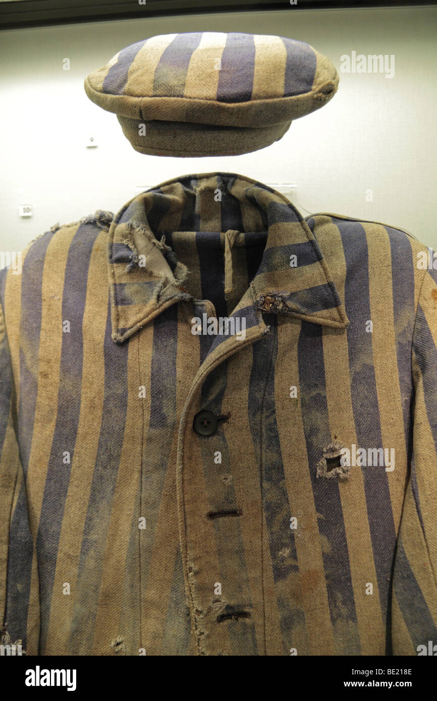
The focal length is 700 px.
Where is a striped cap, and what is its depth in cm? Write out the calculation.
Pixel: (211, 91)
Opposite edges: (91, 99), (337, 82)
Apparent span = √((337 - 91)² + (99 - 82)²) = 247 px
Physical span ≈ 24.4 cm
Depth = focal length × physical span / apparent span = 700 × 24.4 / 247 = 69.1 cm
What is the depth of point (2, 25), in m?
0.74
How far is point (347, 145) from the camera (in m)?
0.77
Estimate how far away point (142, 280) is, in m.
0.83
